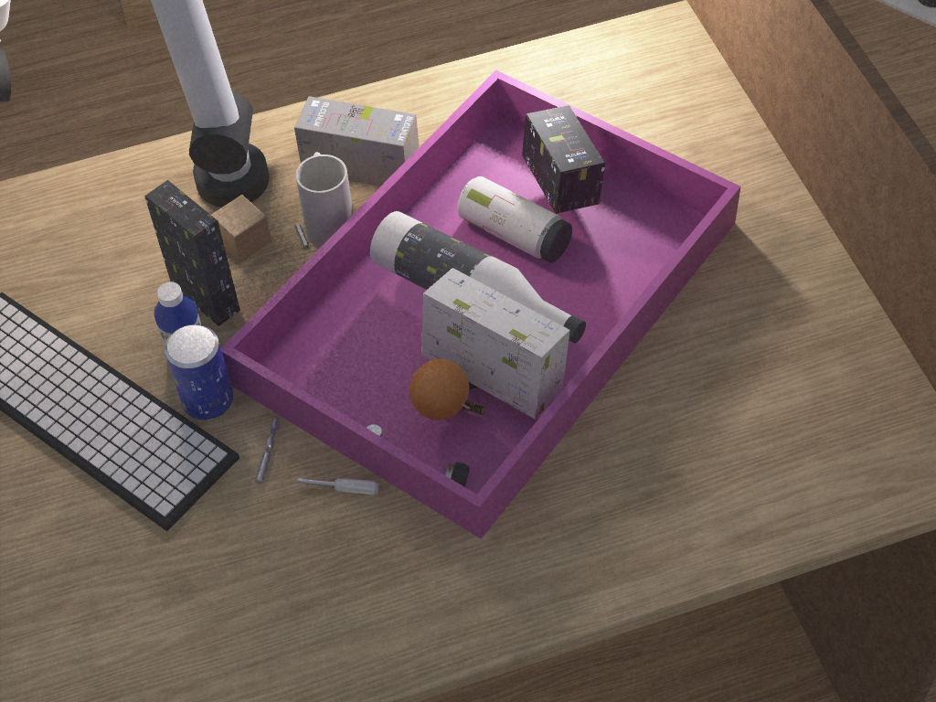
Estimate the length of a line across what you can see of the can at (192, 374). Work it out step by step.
Real size ≈ 6.3 cm
Edges: (174, 380), (224, 364)
Apparent size = √((224 - 174)² + (380 - 364)²) = 52 px
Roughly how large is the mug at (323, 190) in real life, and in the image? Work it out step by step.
Real size ≈ 11.1 cm
Edges: (318, 153), (331, 235)
Apparent size = √((331 - 318)² + (235 - 153)²) = 83 px
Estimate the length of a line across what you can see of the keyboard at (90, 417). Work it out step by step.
Real size ≈ 13.2 cm
Edges: (64, 456), (120, 374)
Apparent size = √((120 - 64)² + (456 - 374)²) = 99 px
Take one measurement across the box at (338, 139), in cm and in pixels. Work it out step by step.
Real size ≈ 16.6 cm
Edges: (295, 132), (413, 152)
Apparent size = √((413 - 295)² + (152 - 132)²) = 120 px
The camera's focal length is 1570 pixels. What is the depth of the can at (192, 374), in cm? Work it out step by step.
Depth = focal length × real size / apparent size = 1570 × 6.3 / 52 = 190.2 cm
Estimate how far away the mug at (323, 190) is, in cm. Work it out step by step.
Depth = focal length × real size / apparent size = 1570 × 11.1 / 83 = 210.0 cm
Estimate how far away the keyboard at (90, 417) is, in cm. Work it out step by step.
Depth = focal length × real size / apparent size = 1570 × 13.2 / 99 = 209.3 cm
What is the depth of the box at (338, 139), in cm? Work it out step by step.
Depth = focal length × real size / apparent size = 1570 × 16.6 / 120 = 217.2 cm
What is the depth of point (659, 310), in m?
2.044
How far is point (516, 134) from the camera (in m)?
2.259
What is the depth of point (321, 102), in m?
2.186
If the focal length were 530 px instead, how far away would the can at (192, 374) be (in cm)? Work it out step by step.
Depth = focal length × real size / apparent size = 530 × 6.3 / 52 = 64.2 cm
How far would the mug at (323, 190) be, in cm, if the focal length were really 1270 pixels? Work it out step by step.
Depth = focal length × real size / apparent size = 1270 × 11.1 / 83 = 169.8 cm
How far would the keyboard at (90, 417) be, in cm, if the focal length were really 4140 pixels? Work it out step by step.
Depth = focal length × real size / apparent size = 4140 × 13.2 / 99 = 552.0 cm
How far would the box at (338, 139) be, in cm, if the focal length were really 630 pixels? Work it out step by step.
Depth = focal length × real size / apparent size = 630 × 16.6 / 120 = 87.2 cm
